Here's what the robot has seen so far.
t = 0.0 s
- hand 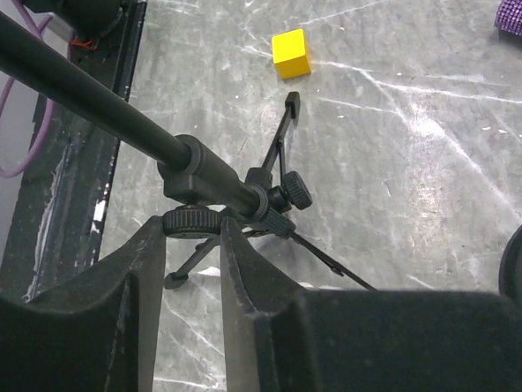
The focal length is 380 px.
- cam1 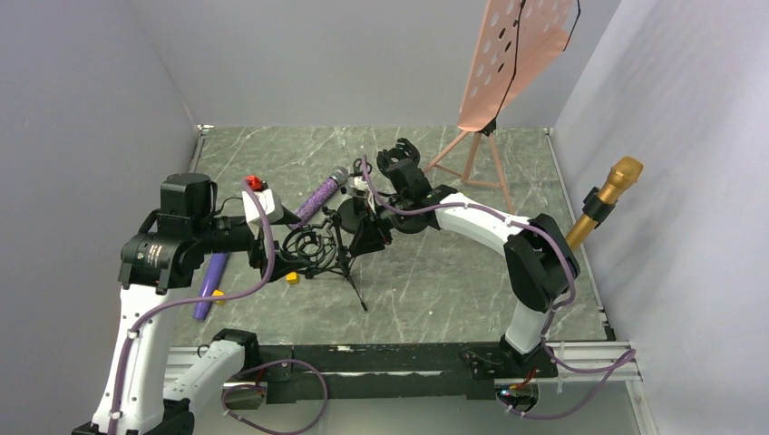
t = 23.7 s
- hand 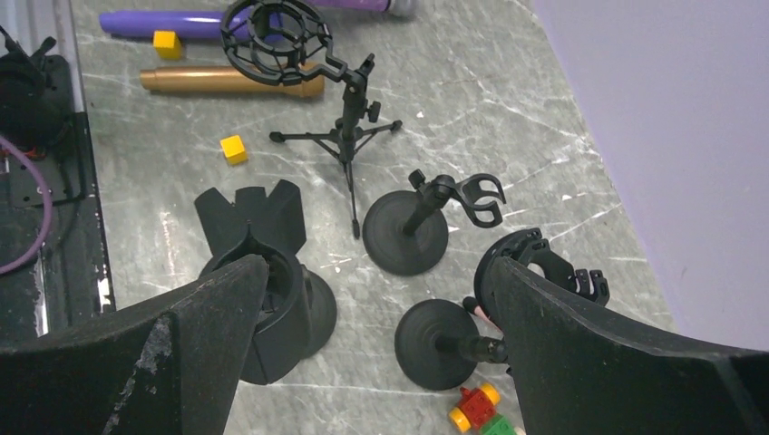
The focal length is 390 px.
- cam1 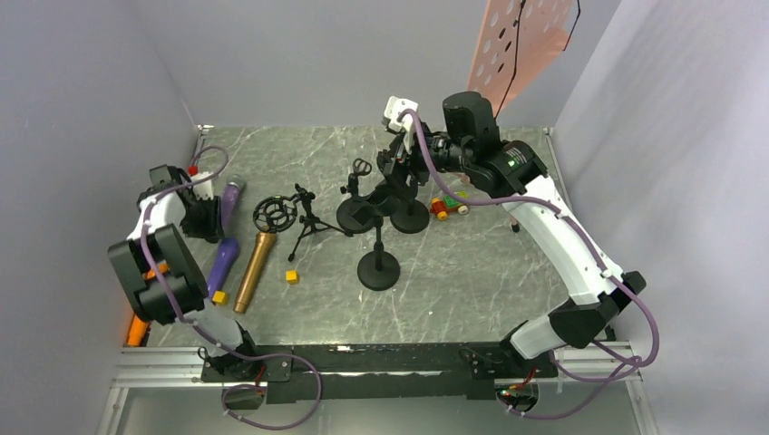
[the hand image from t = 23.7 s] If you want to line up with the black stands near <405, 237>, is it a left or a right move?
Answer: Right.
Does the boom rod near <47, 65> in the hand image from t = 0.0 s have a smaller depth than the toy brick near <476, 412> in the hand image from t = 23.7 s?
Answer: Yep.
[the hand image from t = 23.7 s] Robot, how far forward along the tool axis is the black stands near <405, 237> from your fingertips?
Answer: About 227 millimetres.
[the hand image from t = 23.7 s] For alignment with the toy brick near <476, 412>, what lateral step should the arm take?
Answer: Right: 105 millimetres.
